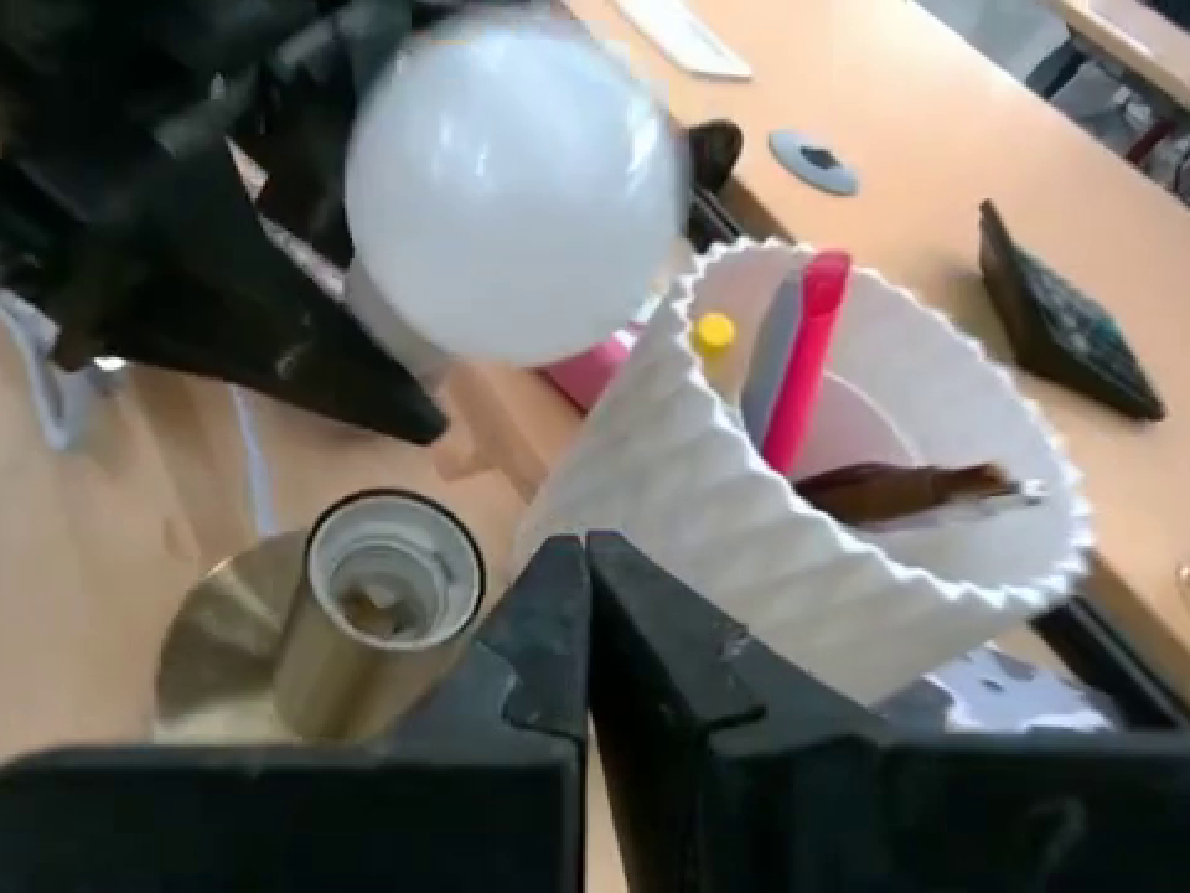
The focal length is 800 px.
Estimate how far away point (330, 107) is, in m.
0.175
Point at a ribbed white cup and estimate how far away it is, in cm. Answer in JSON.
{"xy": [809, 532], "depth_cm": 16.0}
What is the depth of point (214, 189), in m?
0.140
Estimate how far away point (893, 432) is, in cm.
22.8
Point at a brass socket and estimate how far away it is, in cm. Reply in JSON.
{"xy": [368, 596], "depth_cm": 18.0}
